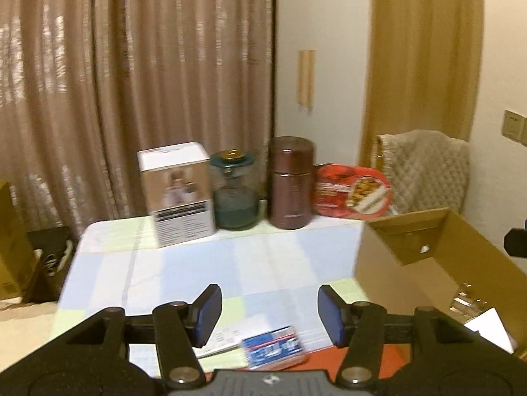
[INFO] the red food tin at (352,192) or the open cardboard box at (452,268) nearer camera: open cardboard box
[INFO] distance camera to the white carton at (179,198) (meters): 0.57
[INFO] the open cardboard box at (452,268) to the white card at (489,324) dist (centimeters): 20
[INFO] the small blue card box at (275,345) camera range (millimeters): 383
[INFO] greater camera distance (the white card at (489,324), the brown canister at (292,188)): brown canister
